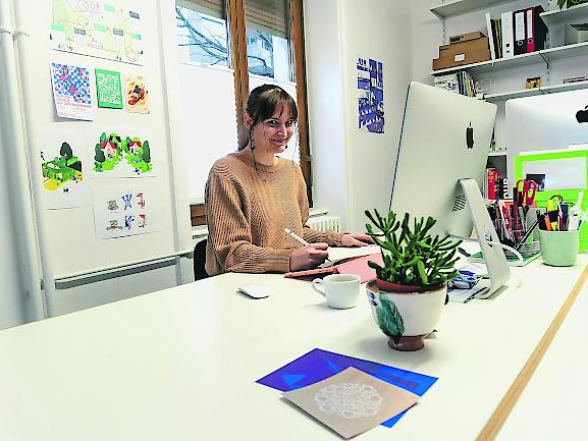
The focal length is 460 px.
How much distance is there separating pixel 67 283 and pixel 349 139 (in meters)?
2.08

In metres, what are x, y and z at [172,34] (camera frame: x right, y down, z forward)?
(-0.59, -0.90, 2.23)

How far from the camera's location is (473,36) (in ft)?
11.4

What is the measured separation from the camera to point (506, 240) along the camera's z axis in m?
1.32

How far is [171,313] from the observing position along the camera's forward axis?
37.5 inches

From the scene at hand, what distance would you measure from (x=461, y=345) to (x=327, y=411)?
292 mm

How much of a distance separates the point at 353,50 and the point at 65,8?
199 centimetres

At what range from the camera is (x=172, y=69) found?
2.23 metres

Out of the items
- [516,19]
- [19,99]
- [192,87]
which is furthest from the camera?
[516,19]

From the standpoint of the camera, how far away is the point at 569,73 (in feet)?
11.0

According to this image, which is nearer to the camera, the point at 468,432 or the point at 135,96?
the point at 468,432

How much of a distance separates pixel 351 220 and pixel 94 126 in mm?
1897

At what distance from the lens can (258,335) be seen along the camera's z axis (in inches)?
31.5

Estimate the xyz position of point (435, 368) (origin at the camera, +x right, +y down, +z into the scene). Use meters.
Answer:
(0.20, 0.21, 0.64)

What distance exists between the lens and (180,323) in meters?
0.89

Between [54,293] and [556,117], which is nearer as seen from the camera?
[556,117]

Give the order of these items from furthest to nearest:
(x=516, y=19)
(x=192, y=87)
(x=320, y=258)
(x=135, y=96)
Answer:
(x=516, y=19) > (x=192, y=87) > (x=135, y=96) > (x=320, y=258)

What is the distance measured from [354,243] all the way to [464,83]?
2.46 m

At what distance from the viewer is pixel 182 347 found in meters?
0.76

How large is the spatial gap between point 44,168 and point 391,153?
2.72 meters

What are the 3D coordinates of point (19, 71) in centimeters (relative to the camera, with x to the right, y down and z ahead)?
(-102, -55, 172)

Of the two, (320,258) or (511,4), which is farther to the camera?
(511,4)

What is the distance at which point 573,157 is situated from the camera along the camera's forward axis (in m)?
1.33
